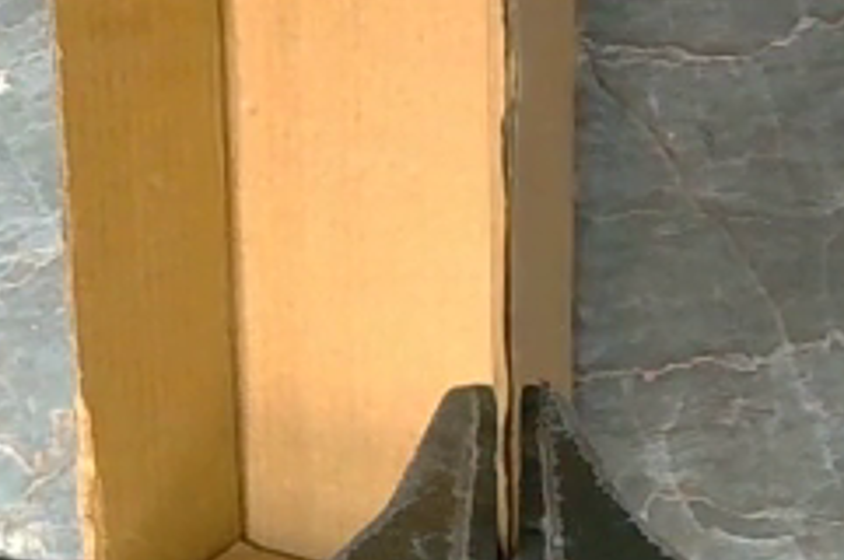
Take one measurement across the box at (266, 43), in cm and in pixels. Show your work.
True size ≈ 10.4 cm
Opposite edges: (56, 55), (574, 27)
Apparent size = sqrt((574 - 56)^2 + (55 - 27)^2) = 519 px
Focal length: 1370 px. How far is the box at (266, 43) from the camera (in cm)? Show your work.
Depth = focal length * true size / apparent size = 1370 * 10.4 / 519 = 27.5 cm
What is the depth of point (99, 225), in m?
0.281
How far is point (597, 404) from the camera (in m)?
0.311
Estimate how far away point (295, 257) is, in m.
0.309
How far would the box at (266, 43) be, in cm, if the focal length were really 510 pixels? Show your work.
Depth = focal length * true size / apparent size = 510 * 10.4 / 519 = 10.2 cm
